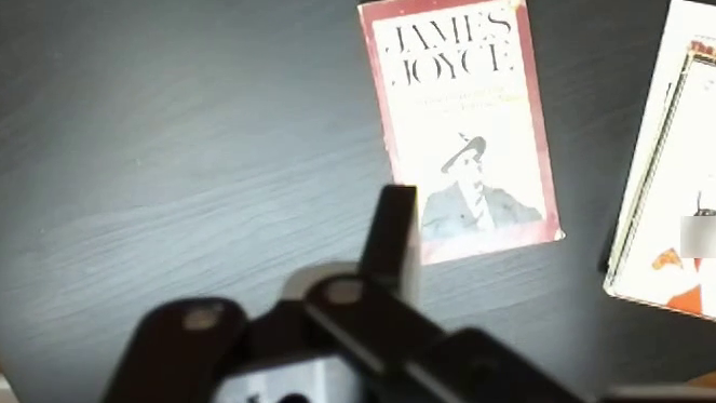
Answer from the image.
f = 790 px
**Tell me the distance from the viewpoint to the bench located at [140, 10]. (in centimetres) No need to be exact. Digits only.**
52

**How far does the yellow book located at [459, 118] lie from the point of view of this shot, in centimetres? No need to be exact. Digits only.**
53

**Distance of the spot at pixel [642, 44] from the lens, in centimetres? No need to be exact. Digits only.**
50

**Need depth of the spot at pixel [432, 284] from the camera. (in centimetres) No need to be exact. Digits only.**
57

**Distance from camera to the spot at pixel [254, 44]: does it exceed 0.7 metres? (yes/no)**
no

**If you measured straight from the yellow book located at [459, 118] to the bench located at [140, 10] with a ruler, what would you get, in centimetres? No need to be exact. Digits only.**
21

